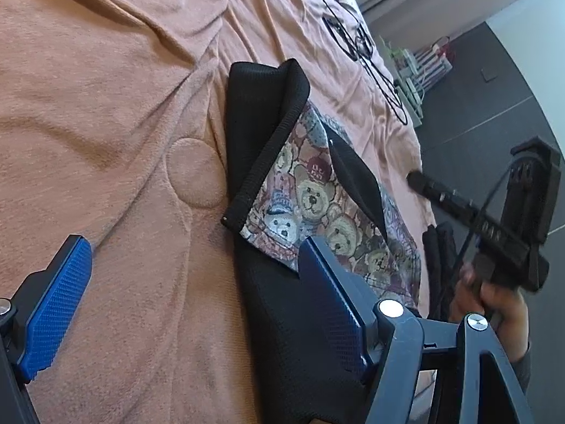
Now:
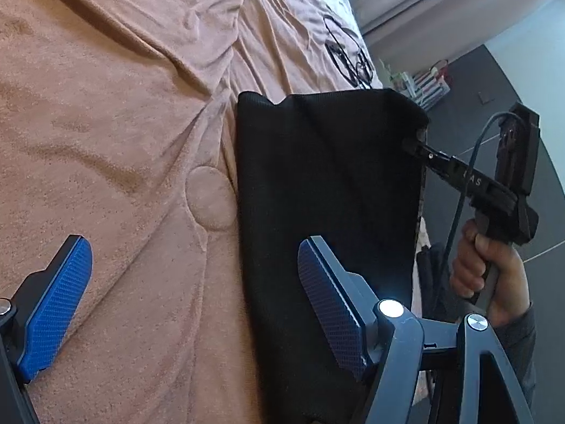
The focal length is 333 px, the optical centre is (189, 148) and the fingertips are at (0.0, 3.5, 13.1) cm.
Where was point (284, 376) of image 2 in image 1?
[281, 370]
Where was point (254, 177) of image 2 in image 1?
[245, 152]
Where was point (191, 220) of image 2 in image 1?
[172, 196]
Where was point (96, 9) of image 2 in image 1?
out of view
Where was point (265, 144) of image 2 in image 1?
[256, 116]
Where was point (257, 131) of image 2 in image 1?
[247, 103]
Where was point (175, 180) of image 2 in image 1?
[153, 152]
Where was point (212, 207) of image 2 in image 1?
[197, 182]
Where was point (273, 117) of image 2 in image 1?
[265, 87]
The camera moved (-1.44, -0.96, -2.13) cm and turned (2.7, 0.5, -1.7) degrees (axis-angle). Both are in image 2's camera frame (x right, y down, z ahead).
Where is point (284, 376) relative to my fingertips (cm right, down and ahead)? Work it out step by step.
Match in image 1: (281, 370)
Lens distortion: too large to triangulate
Depth by eye ≈ 18.8 cm
Right of the camera ≈ 6.7 cm
Down from the camera ≈ 16.0 cm
Offset = (right, down, depth) - fingertips = (6.7, 16.0, 18.8) - (0.0, 3.5, 13.1) = (6.7, 12.5, 5.7) cm
Between the fingers? no
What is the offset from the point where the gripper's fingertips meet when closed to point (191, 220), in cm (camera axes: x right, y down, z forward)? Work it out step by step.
Match in image 1: (172, 196)
Lens distortion: small
With the camera's turn undone = (172, 196) rotated by (-2.7, -0.5, 1.7) degrees = (167, 212)
Disparity in x = 167 - 191 = -24 px
Pixels from centre = 167 - 189 = -22 px
Depth = (focal length · move right - pixels from centre · move ahead) / disparity = (333 · (-1.44) - (-22) · (-2.13)) / (-24) = (-479.52 - 46.86) / (-24) = -526.38 / (-24) = 21.9 cm
Right of the camera = (x - centre x) · depth / focal length = (191 - 189) · 21.9 / 333 = 0.1 cm
Down from the camera = (y - centre y) · depth / focal length = (220 - 148) · 21.9 / 333 = 4.7 cm
Offset = (right, down, depth) - fingertips = (0.1, 4.7, 21.9) - (0.0, 3.5, 13.1) = (0.1, 1.2, 8.8) cm
Between the fingers? no
